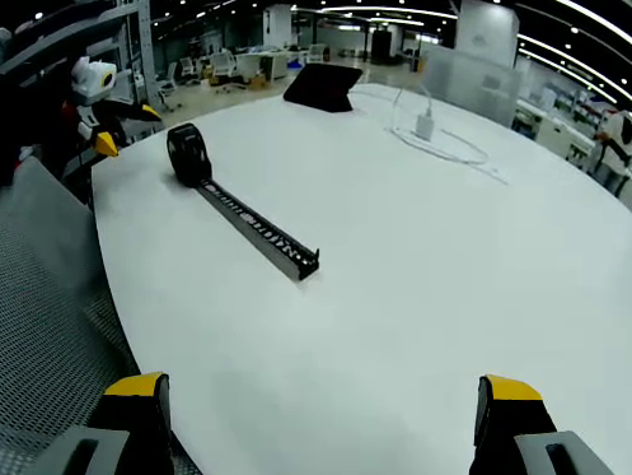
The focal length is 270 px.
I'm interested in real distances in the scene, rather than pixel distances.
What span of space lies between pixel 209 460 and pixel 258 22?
21.457 feet

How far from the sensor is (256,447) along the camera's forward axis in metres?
0.135

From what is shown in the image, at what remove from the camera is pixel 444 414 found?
0.150 meters

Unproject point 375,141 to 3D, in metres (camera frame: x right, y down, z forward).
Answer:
(0.113, -0.182, 0.481)

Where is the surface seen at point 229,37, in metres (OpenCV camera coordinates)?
(-1.918, -4.381, 4.481)

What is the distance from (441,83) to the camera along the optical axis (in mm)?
1023

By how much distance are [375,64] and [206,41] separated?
365.6 centimetres

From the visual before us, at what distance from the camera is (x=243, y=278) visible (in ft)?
0.803

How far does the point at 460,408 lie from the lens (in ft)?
0.498

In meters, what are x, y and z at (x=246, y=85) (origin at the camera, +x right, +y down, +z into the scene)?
(-1.135, -2.438, 3.742)

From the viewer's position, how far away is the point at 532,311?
21.0 centimetres

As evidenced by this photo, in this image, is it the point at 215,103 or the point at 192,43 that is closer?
the point at 215,103

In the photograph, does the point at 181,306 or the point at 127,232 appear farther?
the point at 127,232

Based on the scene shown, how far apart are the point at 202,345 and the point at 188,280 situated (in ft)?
0.241

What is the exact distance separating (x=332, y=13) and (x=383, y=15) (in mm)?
1110

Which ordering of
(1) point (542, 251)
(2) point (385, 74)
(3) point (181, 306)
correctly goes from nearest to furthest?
(3) point (181, 306), (1) point (542, 251), (2) point (385, 74)

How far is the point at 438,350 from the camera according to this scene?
0.190 meters

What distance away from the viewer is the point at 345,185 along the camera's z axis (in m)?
0.361

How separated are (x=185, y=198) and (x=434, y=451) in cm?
39.7

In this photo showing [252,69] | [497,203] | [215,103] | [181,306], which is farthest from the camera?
[252,69]

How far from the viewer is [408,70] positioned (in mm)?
4411

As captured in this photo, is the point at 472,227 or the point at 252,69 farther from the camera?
the point at 252,69

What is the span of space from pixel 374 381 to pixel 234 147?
17.09 inches
